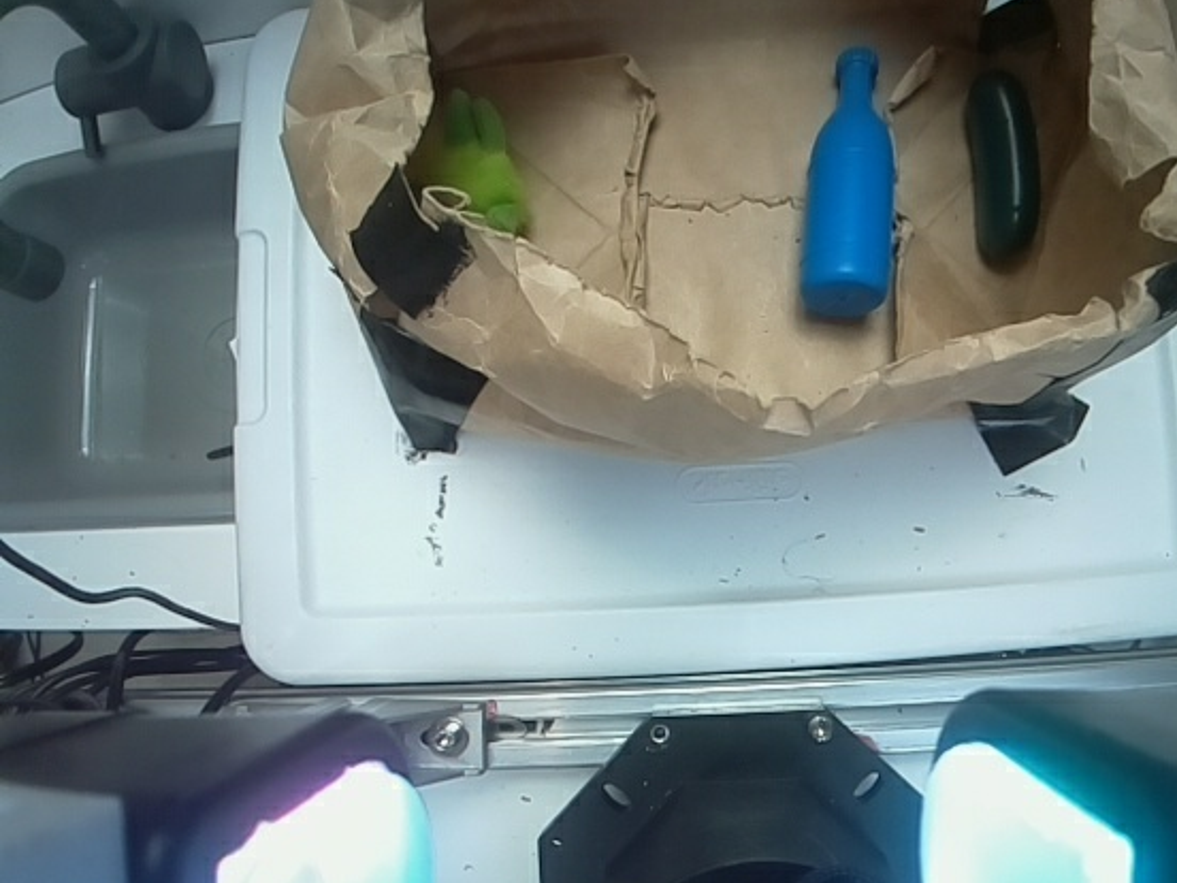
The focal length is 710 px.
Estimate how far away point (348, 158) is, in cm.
17.0
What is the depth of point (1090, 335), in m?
0.149
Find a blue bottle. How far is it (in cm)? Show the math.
Position in the image: (849, 195)
Endpoints: (809, 180), (894, 185)
Apparent span = √((894 − 809)² + (185 − 180)²) = 85 px
True span ≈ 3.2 cm
Distance from the camera = focal length × true span / apparent span = 710 × 3.2 / 85 = 26.7 cm
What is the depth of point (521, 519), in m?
0.275
